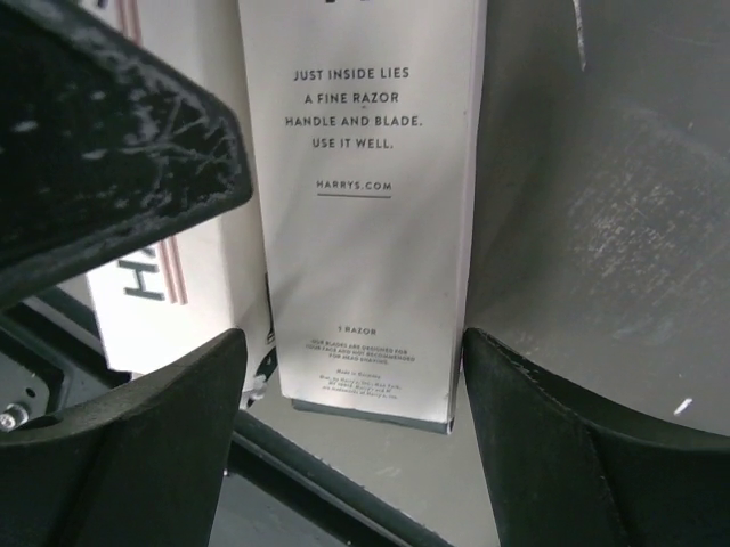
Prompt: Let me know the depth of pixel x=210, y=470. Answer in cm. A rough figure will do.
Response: 11 centimetres

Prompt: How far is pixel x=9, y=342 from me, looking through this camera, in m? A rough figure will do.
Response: 0.23 metres

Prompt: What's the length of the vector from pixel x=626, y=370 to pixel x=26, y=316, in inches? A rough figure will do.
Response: 11 inches

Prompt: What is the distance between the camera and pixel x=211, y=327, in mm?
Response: 147 millimetres

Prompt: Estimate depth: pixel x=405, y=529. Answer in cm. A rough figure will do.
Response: 22 centimetres

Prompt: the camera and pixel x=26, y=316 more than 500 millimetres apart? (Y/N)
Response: N

